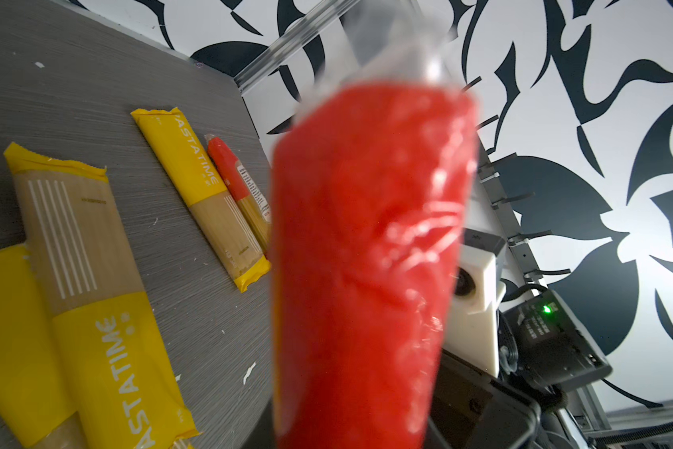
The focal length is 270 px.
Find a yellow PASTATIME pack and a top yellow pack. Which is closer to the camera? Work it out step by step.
Yellow PASTATIME pack: pixel (135, 415), depth ≈ 23.3 cm
Top yellow pack: pixel (167, 131), depth ≈ 41.7 cm
Comparison: 23.3 < 41.7
Closer to the camera: yellow PASTATIME pack
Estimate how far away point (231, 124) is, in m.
0.611
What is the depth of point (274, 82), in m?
0.729
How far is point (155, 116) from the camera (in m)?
0.410
